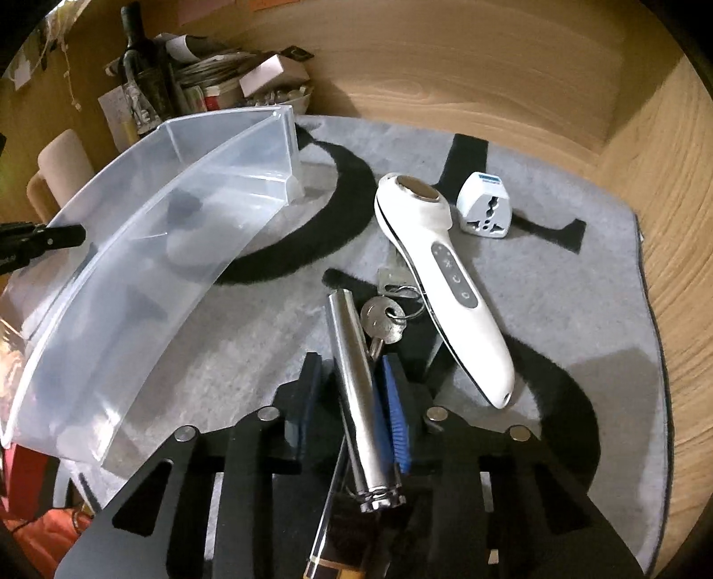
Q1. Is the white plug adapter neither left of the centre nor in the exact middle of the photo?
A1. yes

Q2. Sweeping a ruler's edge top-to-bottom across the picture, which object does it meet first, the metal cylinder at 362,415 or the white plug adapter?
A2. the white plug adapter

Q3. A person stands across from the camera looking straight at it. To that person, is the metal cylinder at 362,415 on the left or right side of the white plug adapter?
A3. right

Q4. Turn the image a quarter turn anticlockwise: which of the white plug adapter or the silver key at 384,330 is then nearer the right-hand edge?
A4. the silver key

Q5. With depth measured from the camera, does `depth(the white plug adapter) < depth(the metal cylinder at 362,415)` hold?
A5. no

